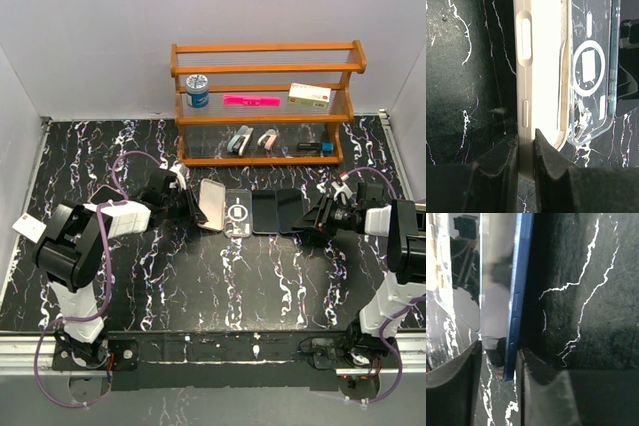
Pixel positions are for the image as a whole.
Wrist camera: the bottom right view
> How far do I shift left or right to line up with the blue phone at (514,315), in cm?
1.2 cm to the right
